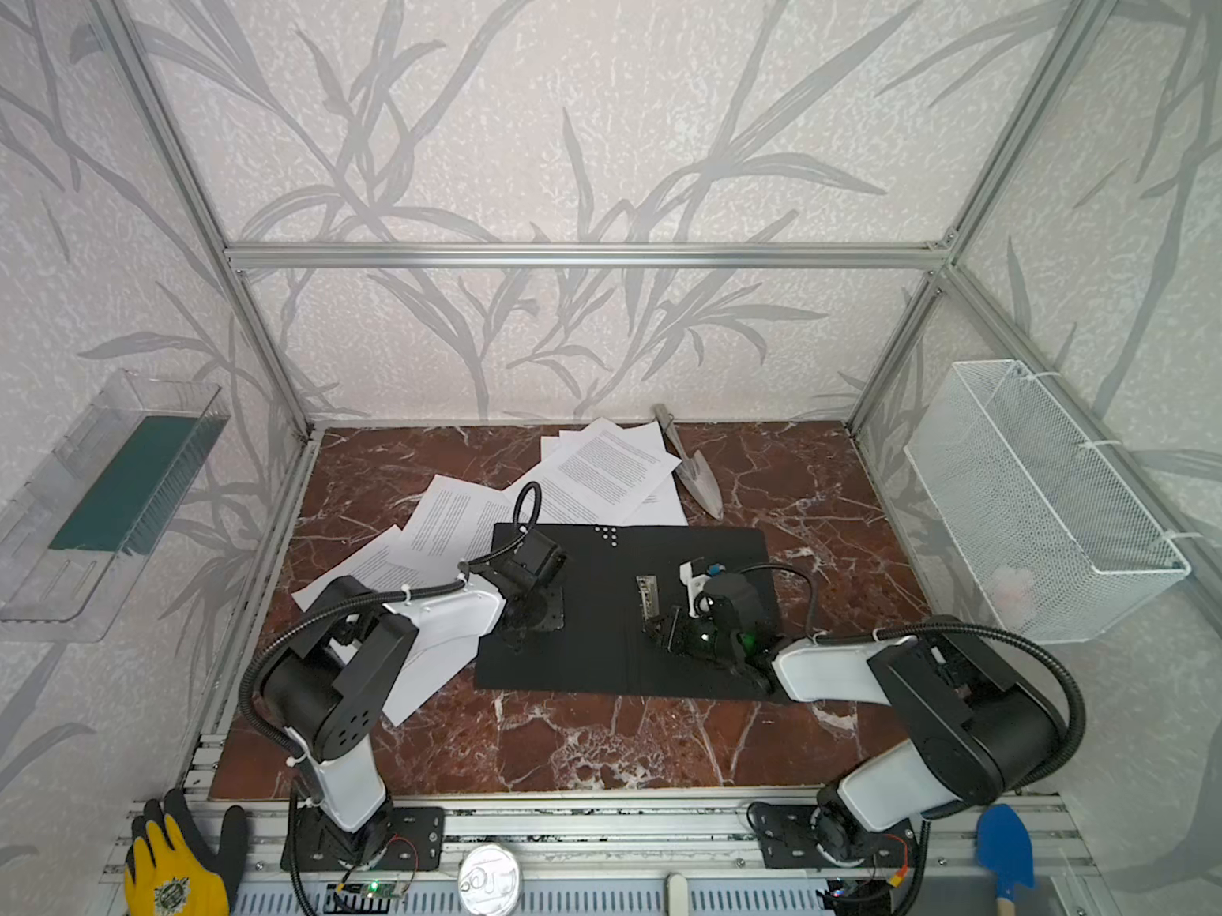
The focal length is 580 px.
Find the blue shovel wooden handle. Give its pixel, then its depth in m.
(1003, 838), 0.766 m
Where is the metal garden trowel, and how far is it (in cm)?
(693, 467), 116.1 cm
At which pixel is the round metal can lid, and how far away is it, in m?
(489, 878), 0.681 m
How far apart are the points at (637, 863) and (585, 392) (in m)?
0.829
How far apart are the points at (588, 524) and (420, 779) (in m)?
0.494
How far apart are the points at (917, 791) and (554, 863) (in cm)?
44.4
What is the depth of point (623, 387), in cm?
121.6
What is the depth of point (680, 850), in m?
0.748
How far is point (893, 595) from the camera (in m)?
0.993
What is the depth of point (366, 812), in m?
0.631
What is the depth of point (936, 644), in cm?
52.9
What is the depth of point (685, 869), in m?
0.744
